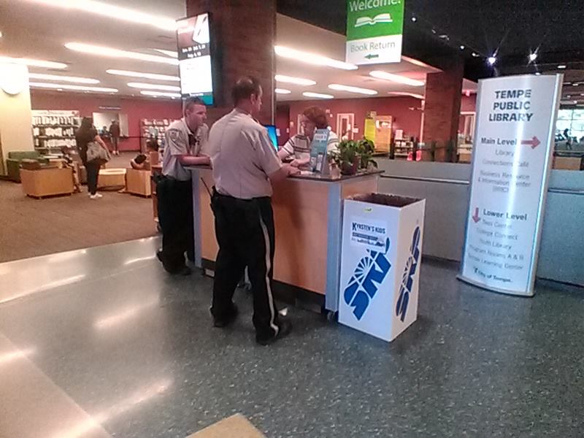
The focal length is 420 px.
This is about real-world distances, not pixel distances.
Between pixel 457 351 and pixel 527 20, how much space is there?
5620 millimetres

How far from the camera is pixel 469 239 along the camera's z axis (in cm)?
368

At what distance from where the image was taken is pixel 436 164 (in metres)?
4.22

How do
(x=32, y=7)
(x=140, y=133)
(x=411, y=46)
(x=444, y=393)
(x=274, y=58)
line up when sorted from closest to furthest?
1. (x=444, y=393)
2. (x=274, y=58)
3. (x=32, y=7)
4. (x=411, y=46)
5. (x=140, y=133)

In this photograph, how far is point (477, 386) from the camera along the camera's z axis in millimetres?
2223

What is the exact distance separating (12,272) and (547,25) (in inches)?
301

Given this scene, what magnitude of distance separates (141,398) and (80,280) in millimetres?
1940

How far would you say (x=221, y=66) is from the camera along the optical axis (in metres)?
3.96

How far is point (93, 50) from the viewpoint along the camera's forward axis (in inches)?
306

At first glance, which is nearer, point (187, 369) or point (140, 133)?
point (187, 369)

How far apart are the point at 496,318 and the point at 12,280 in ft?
12.8

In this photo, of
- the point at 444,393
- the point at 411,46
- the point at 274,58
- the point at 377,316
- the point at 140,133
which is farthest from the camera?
the point at 140,133

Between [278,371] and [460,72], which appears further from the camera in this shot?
[460,72]

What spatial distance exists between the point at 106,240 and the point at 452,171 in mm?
3970

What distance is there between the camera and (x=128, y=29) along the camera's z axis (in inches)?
236

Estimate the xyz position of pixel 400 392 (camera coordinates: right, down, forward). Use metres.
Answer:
(0.55, 0.88, 2.16)

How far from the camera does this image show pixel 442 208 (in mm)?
4215

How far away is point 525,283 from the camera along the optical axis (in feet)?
11.2

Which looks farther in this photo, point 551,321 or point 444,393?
point 551,321

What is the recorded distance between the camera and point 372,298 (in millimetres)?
2695

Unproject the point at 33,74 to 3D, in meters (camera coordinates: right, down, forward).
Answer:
(-7.14, -4.01, 11.77)

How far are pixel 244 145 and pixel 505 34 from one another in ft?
20.7

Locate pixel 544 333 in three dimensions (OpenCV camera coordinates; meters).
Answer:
(1.68, 0.76, 2.82)
